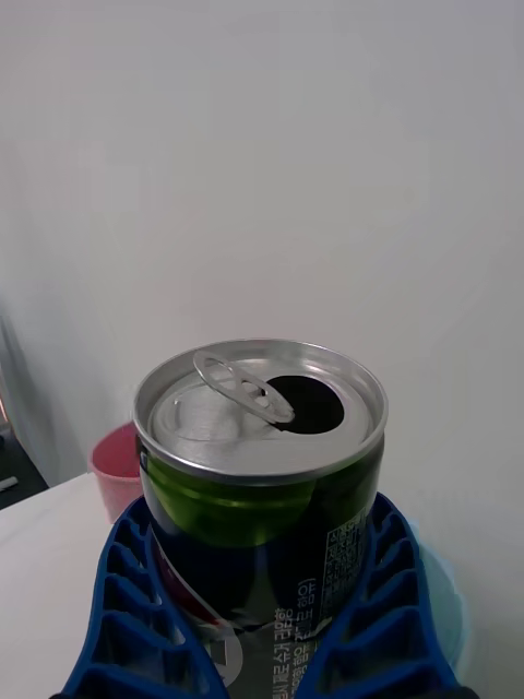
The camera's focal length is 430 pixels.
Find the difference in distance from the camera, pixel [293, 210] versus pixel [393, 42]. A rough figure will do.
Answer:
Roughly 11 centimeters.
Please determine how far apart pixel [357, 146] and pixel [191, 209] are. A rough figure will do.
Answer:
24 centimeters or so.
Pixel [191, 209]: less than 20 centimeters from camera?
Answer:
no
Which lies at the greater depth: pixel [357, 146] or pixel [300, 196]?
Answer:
Farther: pixel [300, 196]
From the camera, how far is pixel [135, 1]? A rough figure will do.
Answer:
About 48 centimeters.
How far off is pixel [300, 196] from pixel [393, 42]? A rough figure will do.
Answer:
The distance is about 13 centimeters.
